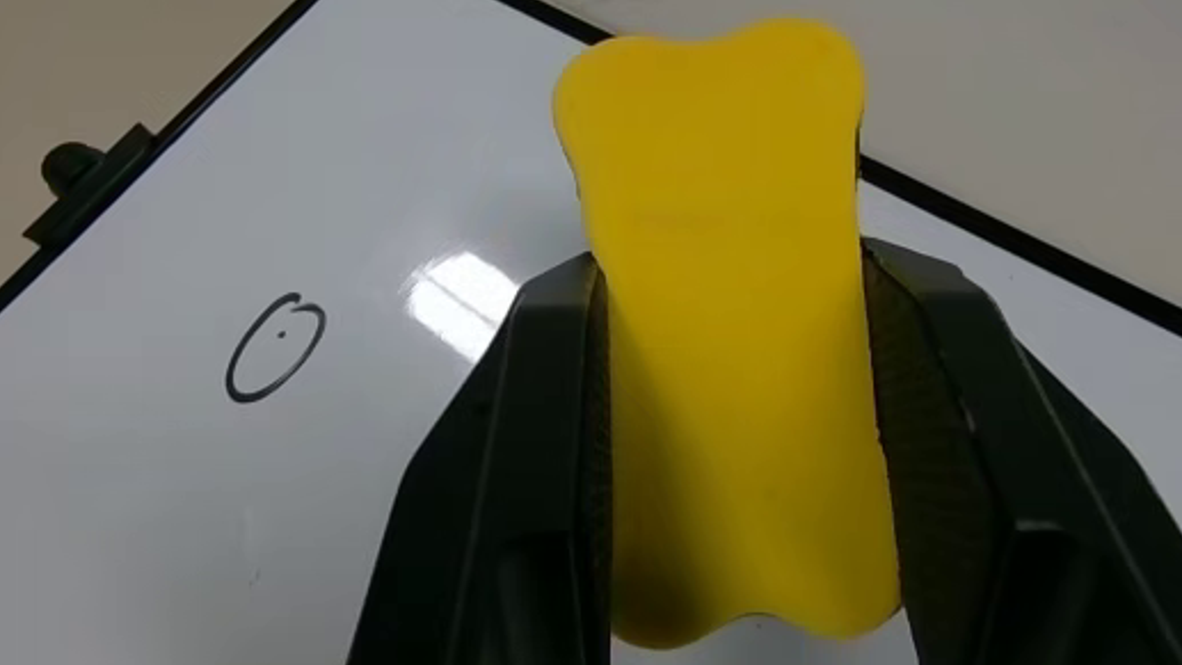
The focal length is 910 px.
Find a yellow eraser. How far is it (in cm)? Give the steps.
Location: (728, 316)
Opposite edges: (704, 39), (756, 615)
Size in pixels = √((756 − 704)² + (615 − 39)²) = 578 px
Real size ≈ 6.2 cm
Distance from the camera = focal length × real size / size in pixels = 910 × 6.2 / 578 = 9.8 cm
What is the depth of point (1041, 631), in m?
0.064
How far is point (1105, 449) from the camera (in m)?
0.067
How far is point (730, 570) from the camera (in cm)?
8.9
